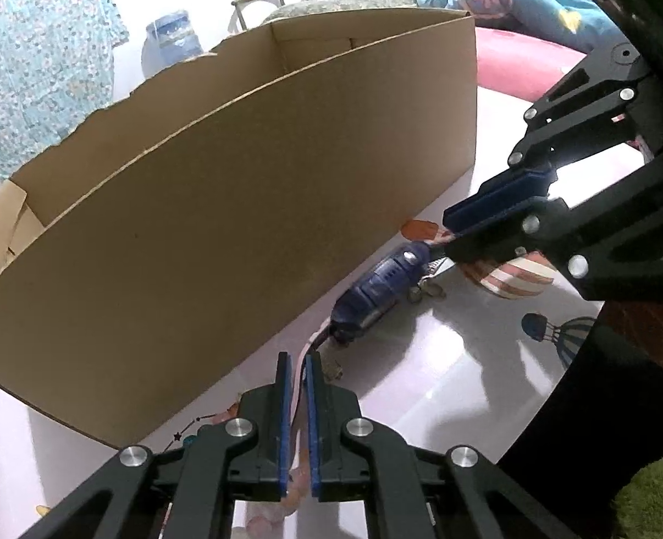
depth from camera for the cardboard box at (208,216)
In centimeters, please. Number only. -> 9.9
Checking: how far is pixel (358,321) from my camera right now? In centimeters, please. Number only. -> 13.9
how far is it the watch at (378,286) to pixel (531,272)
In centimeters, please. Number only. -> 8.2
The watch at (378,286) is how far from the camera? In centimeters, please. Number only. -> 14.1
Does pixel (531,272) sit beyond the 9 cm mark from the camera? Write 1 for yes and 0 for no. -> 1
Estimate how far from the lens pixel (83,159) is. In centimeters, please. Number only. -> 21.3
